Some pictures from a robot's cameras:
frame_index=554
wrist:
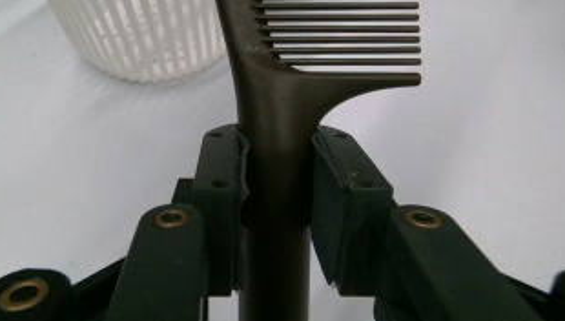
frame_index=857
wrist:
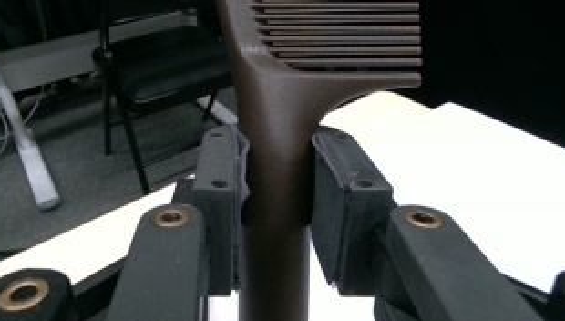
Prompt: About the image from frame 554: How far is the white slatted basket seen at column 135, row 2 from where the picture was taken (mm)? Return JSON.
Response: {"result_mm": 170}

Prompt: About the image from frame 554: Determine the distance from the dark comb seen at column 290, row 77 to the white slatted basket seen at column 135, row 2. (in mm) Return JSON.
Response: {"result_mm": 111}

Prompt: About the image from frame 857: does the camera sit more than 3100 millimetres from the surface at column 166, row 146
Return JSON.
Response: {"result": false}

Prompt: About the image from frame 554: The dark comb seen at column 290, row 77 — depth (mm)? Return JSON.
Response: {"result_mm": 98}

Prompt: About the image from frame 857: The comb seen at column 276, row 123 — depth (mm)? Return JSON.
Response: {"result_mm": 99}

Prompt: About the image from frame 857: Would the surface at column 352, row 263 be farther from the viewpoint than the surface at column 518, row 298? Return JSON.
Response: {"result": true}

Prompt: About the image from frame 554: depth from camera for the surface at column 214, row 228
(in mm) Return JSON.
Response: {"result_mm": 78}

